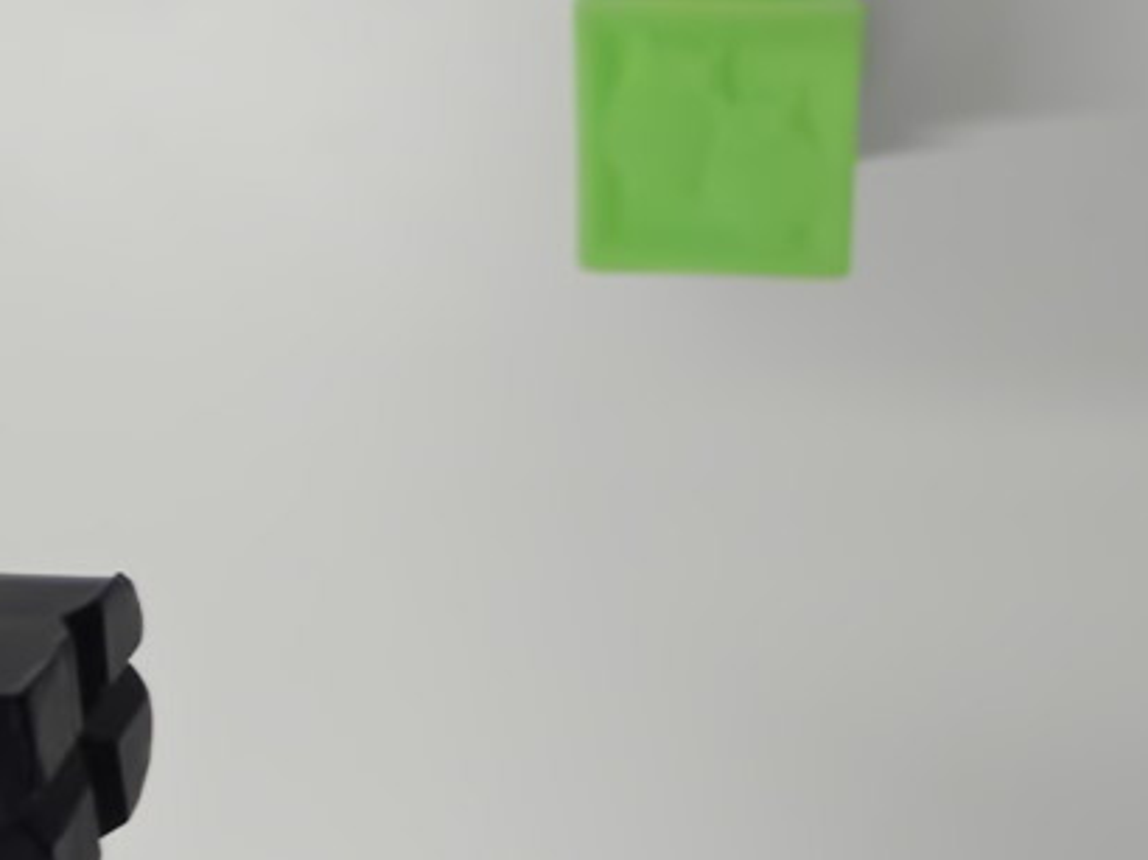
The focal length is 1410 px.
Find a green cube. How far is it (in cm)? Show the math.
Pixel: (718, 77)
Endpoints: (581, 123), (855, 123)
Span in the image = 855 - 581 = 274 px
Actual span ≈ 5.3 cm
Distance = focal length × actual span / span in the image = 1410 × 5.3 / 274 = 27.3 cm
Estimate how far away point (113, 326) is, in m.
0.394
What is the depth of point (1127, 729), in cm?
43.1
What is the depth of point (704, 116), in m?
0.274
